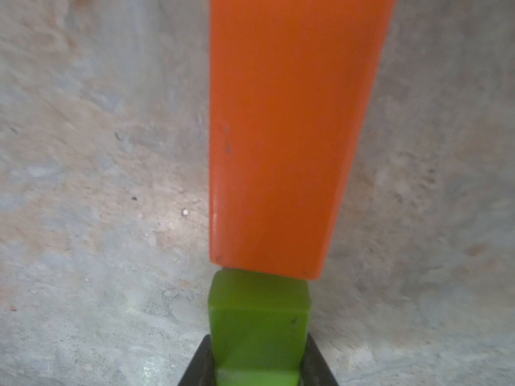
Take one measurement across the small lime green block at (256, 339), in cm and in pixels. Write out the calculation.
Physical size ≈ 2.9 cm
Opposite edges: (211, 339), (306, 339)
Size in the image = 306 - 211 = 95 px
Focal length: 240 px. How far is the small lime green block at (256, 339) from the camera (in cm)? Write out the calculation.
Depth = focal length * physical size / size in the image = 240 * 2.9 / 95 = 7.3 cm
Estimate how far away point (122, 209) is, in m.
0.081
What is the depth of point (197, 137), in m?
0.067
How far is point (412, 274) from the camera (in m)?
0.079
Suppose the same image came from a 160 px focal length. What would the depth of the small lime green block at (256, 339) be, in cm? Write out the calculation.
Depth = focal length * physical size / size in the image = 160 * 2.9 / 95 = 4.9 cm
